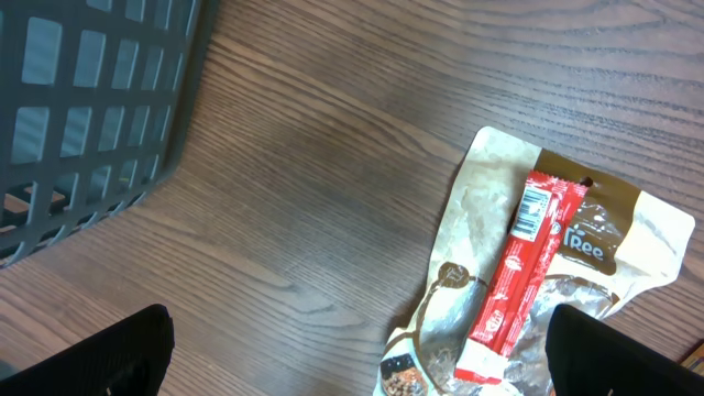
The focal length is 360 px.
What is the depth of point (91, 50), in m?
0.160
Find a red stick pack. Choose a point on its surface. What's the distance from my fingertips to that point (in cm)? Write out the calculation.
Where the fingertips would meet: pixel (349, 325), depth ≈ 9.5 cm
Red stick pack: pixel (553, 196), depth ≈ 21.5 cm
Forward = object depth - fingertip depth = 21.5 - 9.5 = 12.0 cm
Right of the fingertips ≈ 12.2 cm
Down from the fingertips ≈ -3.5 cm
Straight-line distance = √(forward² + right² + down²) = √(12.0² + 12.2² + (-3.5)²) = 17.5 cm
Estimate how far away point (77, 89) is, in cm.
16.1
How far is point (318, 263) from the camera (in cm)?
30.0
